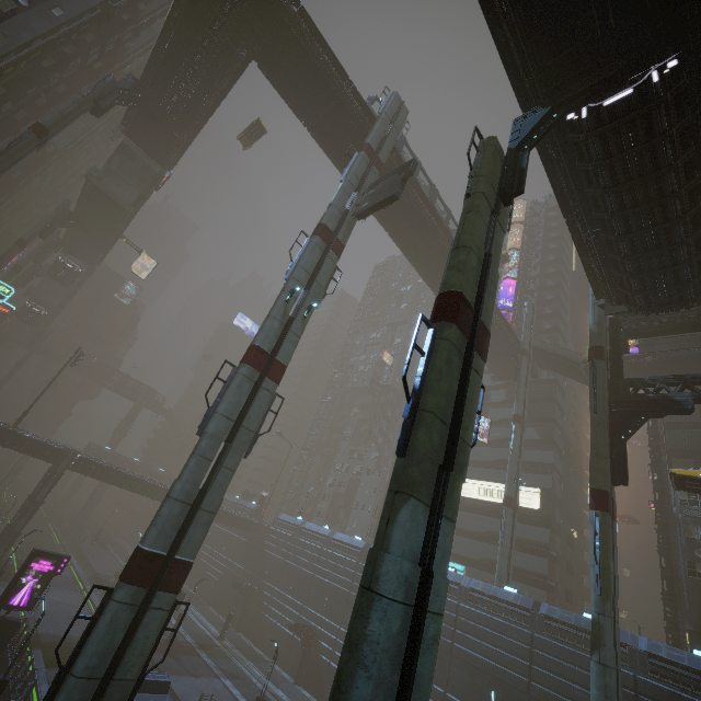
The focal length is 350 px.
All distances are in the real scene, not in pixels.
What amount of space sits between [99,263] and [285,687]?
64350 mm

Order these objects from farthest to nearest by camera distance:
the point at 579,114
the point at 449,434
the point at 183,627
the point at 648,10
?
the point at 183,627
the point at 579,114
the point at 648,10
the point at 449,434

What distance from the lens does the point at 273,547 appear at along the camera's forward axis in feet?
158

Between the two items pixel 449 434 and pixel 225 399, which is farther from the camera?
pixel 225 399

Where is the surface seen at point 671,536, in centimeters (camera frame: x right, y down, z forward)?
(3339, 1928, 3641)

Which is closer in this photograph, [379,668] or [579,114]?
[379,668]

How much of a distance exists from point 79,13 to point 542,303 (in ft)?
214

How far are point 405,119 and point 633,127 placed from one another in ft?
71.7

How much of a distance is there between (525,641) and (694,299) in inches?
1024

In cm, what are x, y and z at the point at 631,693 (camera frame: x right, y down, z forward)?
(1728, 2112, 2156)

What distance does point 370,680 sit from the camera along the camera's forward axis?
5.59 metres

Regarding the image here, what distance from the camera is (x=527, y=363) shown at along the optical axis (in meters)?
43.2

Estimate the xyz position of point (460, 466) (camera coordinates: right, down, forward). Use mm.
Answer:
(2625, 2756, 8359)

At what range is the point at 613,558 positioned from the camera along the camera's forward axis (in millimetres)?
17078

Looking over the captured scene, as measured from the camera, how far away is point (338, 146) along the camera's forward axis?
30516 mm

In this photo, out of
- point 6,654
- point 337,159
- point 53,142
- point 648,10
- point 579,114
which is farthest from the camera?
point 53,142

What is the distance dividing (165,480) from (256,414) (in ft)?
239

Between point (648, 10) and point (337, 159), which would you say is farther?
point (337, 159)

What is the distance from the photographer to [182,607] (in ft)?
146

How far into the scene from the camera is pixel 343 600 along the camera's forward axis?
37.3 metres

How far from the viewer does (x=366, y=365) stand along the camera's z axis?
77062 mm

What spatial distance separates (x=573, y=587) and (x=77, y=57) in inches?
3151

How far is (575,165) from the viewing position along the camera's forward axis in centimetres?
1507
